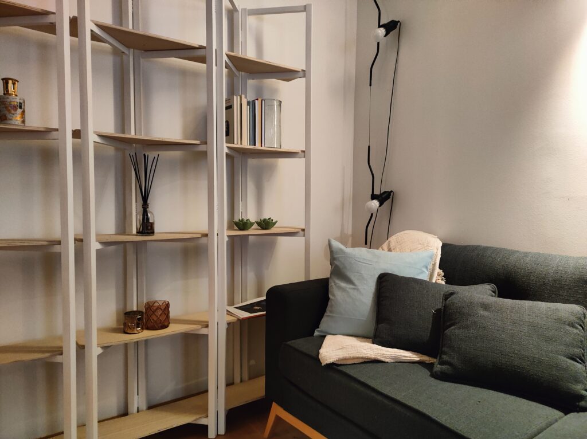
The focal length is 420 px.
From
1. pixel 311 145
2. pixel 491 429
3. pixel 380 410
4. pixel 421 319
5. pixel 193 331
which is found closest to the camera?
pixel 491 429

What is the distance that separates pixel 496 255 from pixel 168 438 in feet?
5.54

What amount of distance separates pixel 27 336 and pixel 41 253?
1.19 feet

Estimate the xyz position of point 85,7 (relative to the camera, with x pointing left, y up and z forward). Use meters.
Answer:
(0.77, 0.78, 1.57)

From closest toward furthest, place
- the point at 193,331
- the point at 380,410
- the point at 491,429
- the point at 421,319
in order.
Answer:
1. the point at 491,429
2. the point at 380,410
3. the point at 421,319
4. the point at 193,331

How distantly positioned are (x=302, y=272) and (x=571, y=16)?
1.88m

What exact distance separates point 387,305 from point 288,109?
1431 mm

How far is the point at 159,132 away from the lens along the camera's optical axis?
2.16 meters

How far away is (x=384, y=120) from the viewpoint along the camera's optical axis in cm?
267

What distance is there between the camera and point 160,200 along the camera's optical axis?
216cm

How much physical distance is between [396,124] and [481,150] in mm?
602

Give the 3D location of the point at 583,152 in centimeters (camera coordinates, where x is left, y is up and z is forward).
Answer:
(-120, 28, 175)

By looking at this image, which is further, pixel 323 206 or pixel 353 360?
pixel 323 206

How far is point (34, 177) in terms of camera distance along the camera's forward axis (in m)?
1.82

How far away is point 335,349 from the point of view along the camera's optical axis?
1648mm

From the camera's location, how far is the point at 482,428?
3.81ft

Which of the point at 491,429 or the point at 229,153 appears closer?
the point at 491,429

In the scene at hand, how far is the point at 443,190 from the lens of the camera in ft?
7.59

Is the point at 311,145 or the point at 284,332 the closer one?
the point at 284,332

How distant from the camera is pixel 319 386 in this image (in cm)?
164

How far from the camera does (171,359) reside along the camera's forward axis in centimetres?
223

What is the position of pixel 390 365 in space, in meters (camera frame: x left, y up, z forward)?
(-0.36, -0.54, 1.57)

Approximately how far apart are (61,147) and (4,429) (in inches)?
48.7
